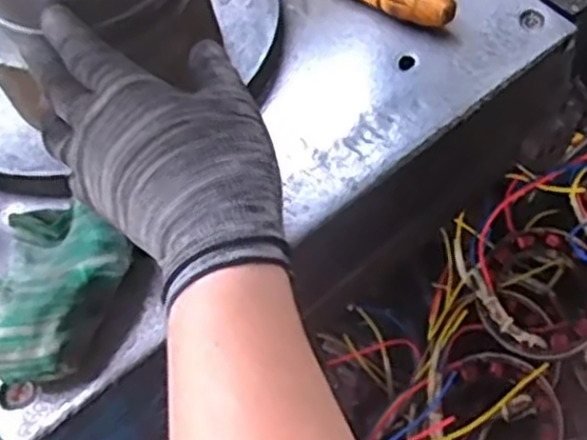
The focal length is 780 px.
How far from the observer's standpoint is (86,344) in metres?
0.469

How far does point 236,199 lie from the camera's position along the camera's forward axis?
1.250 ft

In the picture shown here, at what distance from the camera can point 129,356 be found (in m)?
0.470

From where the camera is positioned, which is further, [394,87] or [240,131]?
[394,87]

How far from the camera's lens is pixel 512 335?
658 mm

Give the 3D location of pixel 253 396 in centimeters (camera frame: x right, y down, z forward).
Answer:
(-1.5, 7.2, 33.2)

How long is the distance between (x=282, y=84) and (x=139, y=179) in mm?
199

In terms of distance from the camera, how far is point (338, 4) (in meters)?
0.601

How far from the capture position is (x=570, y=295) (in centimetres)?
75.6

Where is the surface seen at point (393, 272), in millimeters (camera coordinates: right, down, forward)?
(113, 58, 868)

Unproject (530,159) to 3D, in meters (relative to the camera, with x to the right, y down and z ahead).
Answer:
(0.198, -0.050, 0.630)

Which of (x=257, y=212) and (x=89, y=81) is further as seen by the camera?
(x=89, y=81)

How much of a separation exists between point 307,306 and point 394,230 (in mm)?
127

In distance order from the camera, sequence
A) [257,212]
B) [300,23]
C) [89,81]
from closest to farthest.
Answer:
[257,212]
[89,81]
[300,23]

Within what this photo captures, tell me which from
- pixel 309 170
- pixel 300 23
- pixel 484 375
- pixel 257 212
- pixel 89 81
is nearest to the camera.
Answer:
pixel 257 212

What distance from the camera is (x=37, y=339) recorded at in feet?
1.487

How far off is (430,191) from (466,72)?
0.316 meters

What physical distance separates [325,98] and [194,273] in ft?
0.723

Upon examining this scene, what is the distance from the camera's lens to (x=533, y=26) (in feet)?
1.834

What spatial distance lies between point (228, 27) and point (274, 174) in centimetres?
21.9

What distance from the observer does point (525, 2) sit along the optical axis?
0.576 m

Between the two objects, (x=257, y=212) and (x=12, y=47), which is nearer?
(x=257, y=212)

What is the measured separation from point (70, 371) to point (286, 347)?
164 mm
